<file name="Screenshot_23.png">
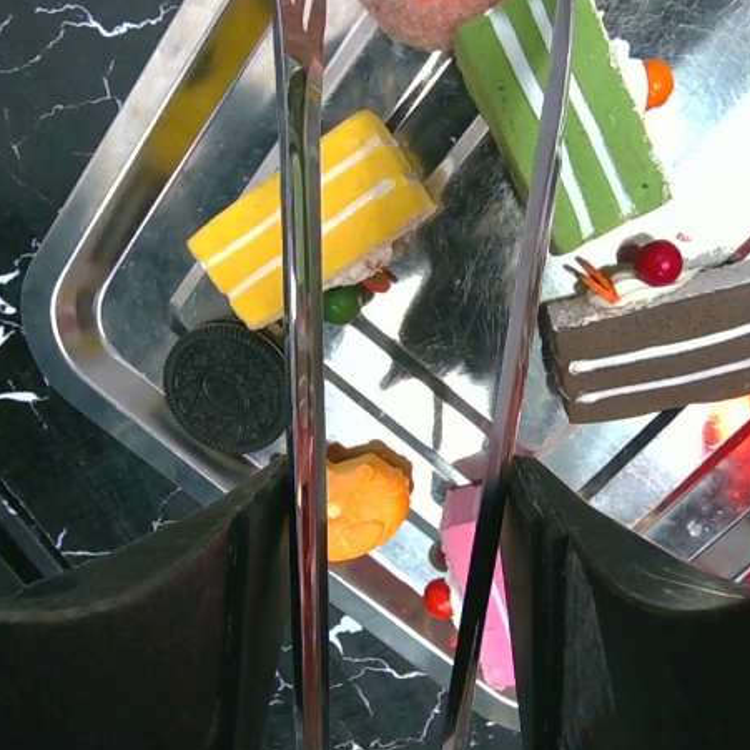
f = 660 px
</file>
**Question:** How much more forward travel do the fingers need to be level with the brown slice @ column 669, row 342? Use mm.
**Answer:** Approx. 44 millimeters.

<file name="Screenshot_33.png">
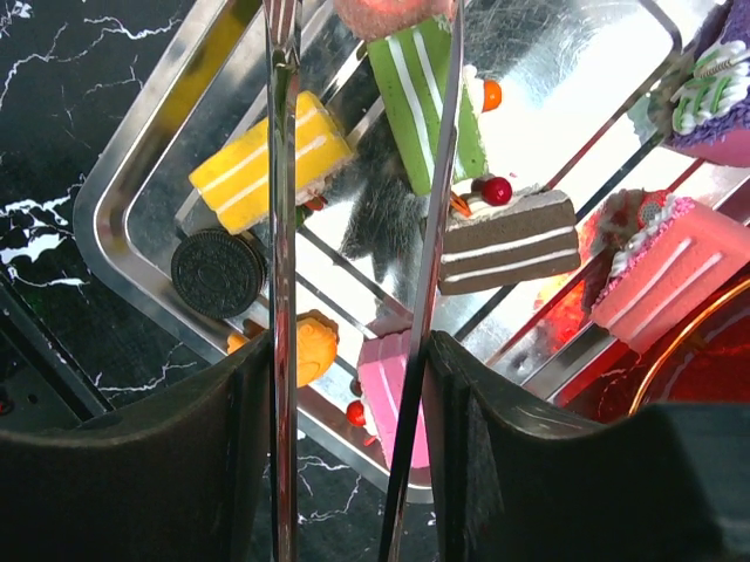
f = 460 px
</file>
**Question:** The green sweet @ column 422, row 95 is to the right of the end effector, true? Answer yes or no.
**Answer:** Yes.

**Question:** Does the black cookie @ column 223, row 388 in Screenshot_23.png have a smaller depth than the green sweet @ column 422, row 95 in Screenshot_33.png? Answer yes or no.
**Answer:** No.

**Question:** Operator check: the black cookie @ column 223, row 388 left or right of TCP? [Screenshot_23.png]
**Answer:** Left.

